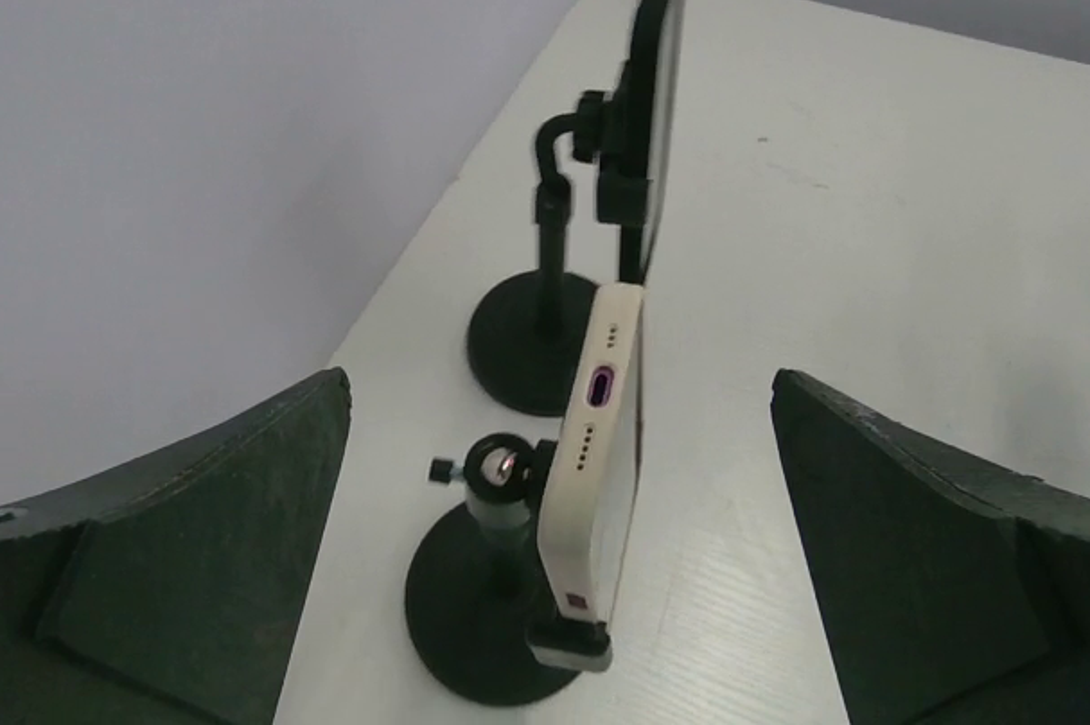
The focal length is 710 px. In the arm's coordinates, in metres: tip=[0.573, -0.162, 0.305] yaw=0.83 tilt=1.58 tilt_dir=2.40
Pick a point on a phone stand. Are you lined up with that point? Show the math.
Phone stand: at (474, 589)
Where the gripper would land if lowered straight down: (557, 445)
Error right in the image ≈ -0.038 m
Error up in the image ≈ 0.044 m (measured in the arm's xy plane; from this camera angle, the point appears below the landing spot)
Image right, in the arm's axes = (cos(yaw), sin(yaw)) = (cos(0.83), sin(0.83)) = (0.675, 0.738)
Image up, in the arm's axes = (-sin(yaw), cos(yaw)) = (-0.738, 0.675)
Move = error right * image right + error up * image up = -0.038 * (0.675, 0.738) + 0.044 * (-0.738, 0.675) = (-0.058, 0.002) m
Target = tip + move = (0.573, -0.162) + (-0.058, 0.002) = (0.515, -0.160) m
Distance to move = sqrt((-0.058)^2 + 0.002^2) = 0.058 m
Lined up (within 0.02 m)? 0.058 >= 0.02, so no
